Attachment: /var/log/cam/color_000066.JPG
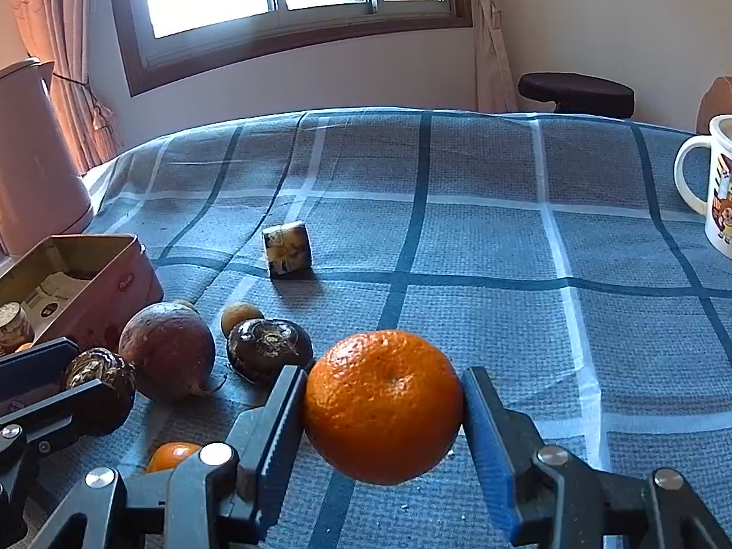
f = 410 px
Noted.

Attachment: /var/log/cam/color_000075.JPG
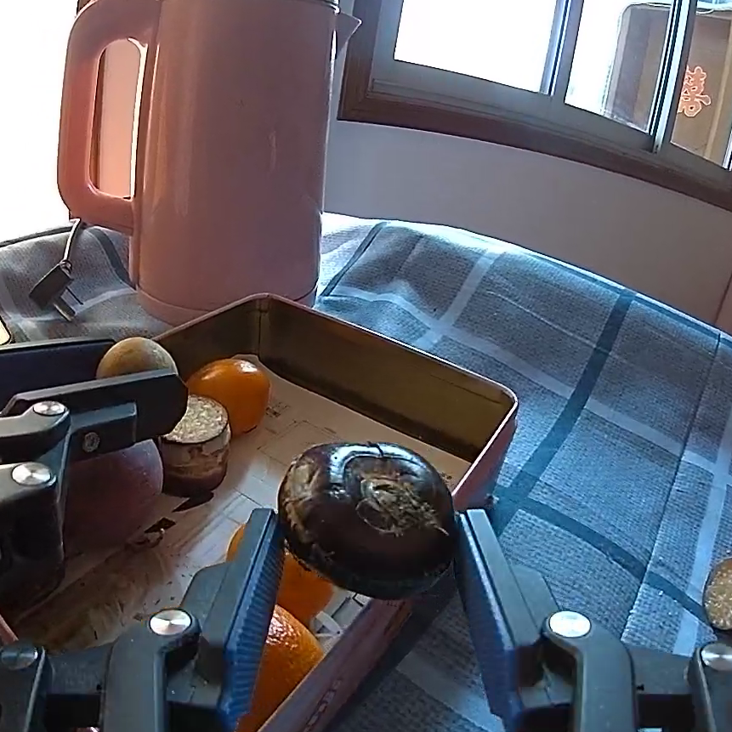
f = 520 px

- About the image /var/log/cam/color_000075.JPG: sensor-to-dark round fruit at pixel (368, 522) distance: 107mm
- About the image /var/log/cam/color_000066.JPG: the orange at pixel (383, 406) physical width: 43mm
